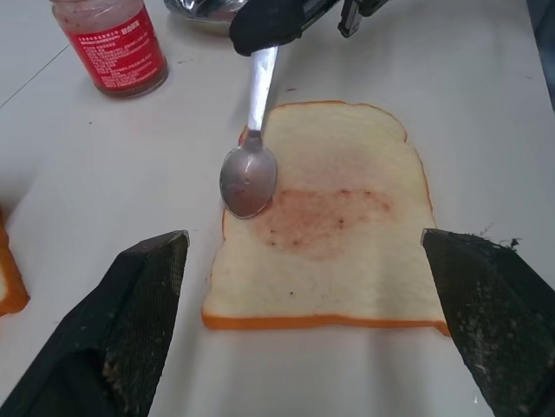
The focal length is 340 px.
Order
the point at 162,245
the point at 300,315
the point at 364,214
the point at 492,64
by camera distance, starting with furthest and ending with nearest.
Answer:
the point at 492,64 → the point at 364,214 → the point at 300,315 → the point at 162,245

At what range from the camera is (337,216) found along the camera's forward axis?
0.528ft

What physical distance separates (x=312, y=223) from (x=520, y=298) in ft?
0.334

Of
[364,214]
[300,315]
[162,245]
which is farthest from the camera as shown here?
[364,214]

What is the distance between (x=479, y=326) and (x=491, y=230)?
0.103 m

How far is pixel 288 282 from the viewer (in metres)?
0.144

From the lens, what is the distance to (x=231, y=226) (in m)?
0.163

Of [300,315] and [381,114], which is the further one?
[381,114]

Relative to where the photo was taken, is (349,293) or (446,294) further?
(349,293)

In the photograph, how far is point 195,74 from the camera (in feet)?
0.860

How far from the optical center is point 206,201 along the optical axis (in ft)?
0.614

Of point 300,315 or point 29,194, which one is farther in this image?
point 29,194

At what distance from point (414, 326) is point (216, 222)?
104 mm

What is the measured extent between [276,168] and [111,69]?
0.142 m

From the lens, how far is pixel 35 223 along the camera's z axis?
191 mm

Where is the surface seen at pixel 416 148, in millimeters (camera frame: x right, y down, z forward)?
(78, -35, 193)

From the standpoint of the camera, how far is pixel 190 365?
13.9 centimetres

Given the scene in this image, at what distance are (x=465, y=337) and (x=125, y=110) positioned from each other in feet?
0.811

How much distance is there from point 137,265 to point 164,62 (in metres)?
0.228

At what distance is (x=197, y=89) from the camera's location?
0.251 metres

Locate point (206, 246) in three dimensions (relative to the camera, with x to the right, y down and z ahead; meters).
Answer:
(-0.036, 0.018, 0.170)

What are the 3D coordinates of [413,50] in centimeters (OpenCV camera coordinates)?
(9.9, -11.7, 25.0)

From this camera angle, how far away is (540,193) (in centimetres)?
16.8
